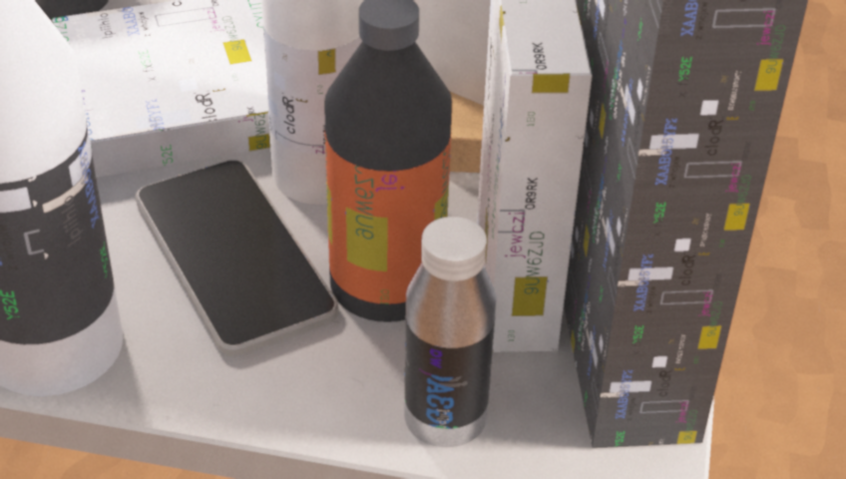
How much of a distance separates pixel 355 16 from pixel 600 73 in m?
0.170

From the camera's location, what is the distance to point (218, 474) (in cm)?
78.7

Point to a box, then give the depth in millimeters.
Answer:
[532,164], 724 millimeters

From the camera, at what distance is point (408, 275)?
81.0 cm

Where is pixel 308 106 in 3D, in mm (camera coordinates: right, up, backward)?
(-65, 76, -850)

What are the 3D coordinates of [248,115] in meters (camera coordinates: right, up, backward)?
(-0.108, 0.077, -0.919)

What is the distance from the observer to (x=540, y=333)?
80.8 cm

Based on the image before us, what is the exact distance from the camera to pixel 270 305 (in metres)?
0.828

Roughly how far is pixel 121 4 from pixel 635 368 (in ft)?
1.662

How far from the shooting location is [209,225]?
34.45 inches

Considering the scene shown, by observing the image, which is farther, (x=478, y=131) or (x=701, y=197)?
(x=478, y=131)

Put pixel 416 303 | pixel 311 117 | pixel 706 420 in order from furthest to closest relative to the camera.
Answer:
pixel 311 117 → pixel 706 420 → pixel 416 303

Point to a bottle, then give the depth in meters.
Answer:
[449, 335], 0.711 meters

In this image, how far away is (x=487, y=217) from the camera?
31.98 inches

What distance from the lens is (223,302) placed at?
2.720ft

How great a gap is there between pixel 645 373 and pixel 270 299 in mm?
221

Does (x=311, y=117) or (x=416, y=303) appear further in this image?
(x=311, y=117)

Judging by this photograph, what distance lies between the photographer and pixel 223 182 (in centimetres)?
90.3

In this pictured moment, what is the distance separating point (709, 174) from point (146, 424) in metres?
0.324
